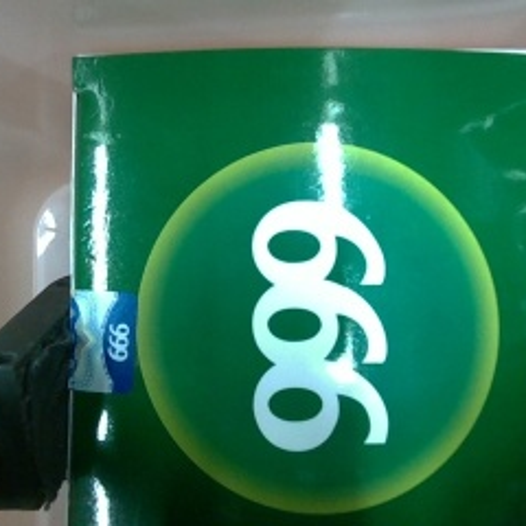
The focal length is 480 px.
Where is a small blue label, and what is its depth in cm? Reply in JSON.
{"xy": [104, 316], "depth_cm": 7.7}
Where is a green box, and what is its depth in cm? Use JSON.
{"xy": [316, 314], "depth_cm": 7.6}
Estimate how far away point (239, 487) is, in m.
0.075
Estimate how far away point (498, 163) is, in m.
0.076
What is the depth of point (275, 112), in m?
0.077
